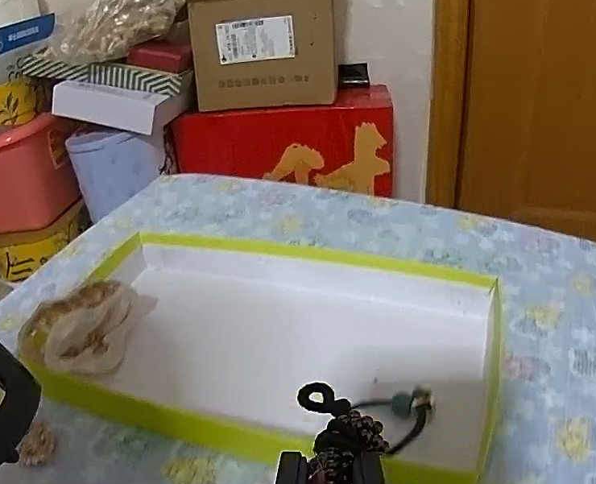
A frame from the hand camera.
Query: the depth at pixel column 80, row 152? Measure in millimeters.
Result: 823 mm
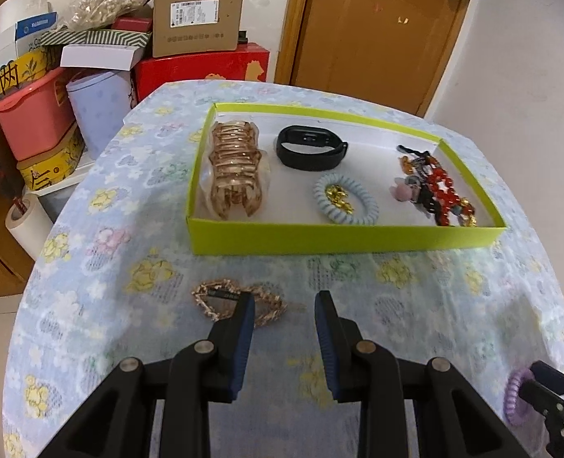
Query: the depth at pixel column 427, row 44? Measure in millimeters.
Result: 817 mm
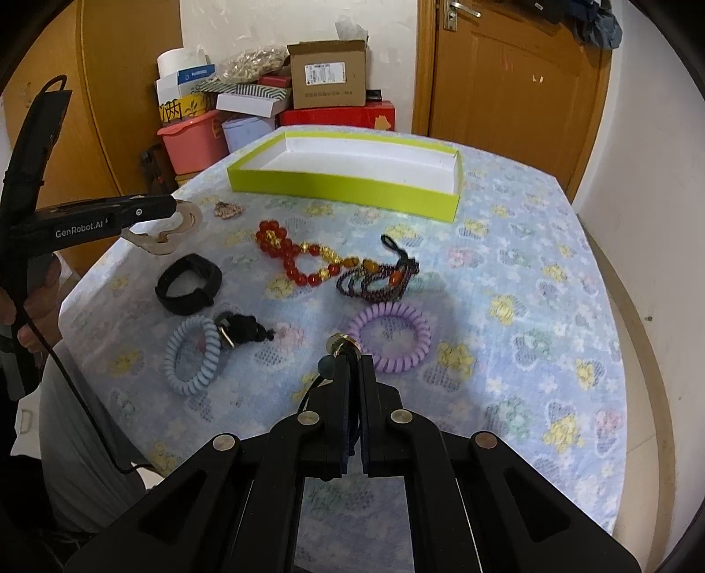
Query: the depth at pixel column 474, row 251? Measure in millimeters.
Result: 229 mm
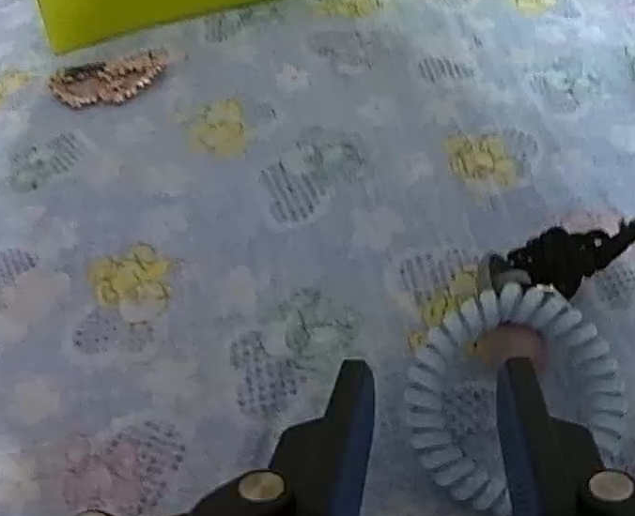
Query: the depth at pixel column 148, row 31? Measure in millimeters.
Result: 233 mm
